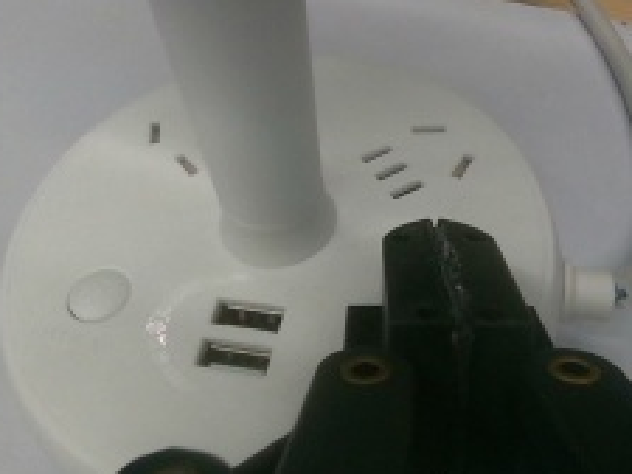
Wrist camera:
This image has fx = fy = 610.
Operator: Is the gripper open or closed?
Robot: The gripper looks closed.
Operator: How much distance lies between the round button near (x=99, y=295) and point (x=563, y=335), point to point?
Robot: roughly 10.5 cm
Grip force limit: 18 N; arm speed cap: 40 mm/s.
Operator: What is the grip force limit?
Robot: 18 N
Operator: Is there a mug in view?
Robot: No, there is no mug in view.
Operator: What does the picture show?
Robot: A black gripper is over a round white base with a thick upright post, socket slots, two USB ports and a round button.
